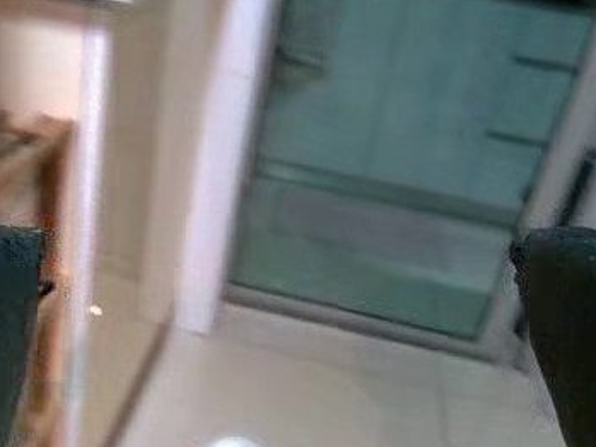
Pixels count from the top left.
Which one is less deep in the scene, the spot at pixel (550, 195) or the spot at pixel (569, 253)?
The spot at pixel (569, 253).

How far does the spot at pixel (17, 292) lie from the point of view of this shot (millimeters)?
About 88 mm.

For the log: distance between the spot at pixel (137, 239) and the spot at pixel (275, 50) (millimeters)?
About 537 mm.

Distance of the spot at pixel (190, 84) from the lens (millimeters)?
About 991 mm.

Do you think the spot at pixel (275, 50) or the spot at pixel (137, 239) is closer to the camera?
The spot at pixel (137, 239).

